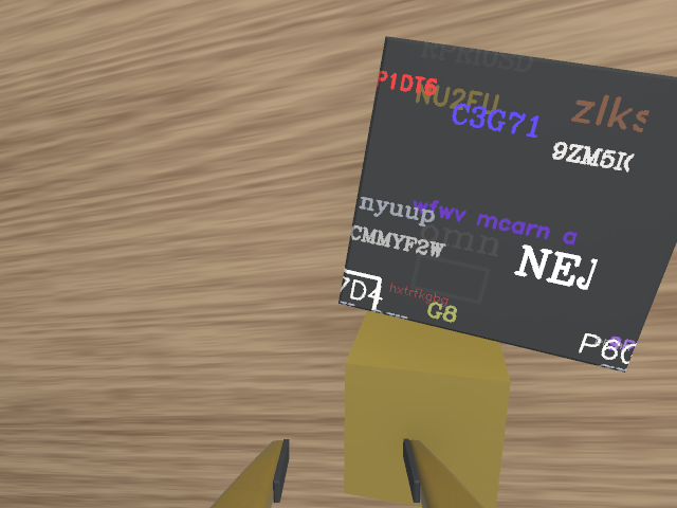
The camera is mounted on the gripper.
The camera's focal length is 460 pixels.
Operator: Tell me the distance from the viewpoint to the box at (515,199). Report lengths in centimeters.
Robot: 10.5
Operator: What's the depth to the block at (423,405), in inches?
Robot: 5.1
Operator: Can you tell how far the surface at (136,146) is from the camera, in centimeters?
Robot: 17.7
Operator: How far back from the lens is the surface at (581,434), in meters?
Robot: 0.168
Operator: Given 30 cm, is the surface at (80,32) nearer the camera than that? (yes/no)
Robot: Yes.
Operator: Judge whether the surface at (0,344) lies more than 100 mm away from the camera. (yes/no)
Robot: Yes.
